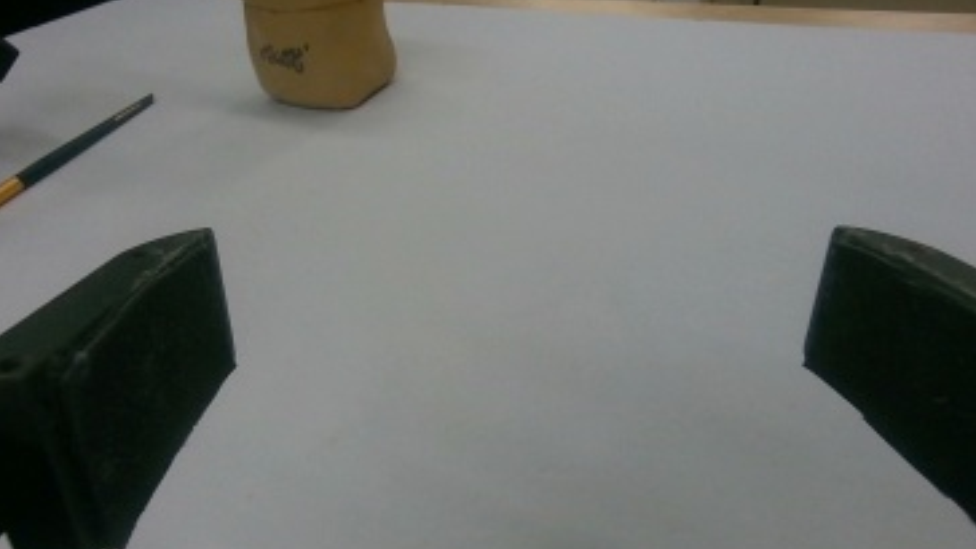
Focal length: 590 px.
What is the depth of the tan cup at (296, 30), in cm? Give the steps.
Actual size ≈ 7.8 cm
Edge pixels: (247, 40), (381, 13)
Apparent size = √((381 - 247)² + (40 - 13)²) = 137 px
Distance from the camera = focal length × actual size / apparent size = 590 × 7.8 / 137 = 33.6 cm
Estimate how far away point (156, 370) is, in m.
0.070
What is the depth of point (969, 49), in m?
0.301
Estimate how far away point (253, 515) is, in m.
0.149
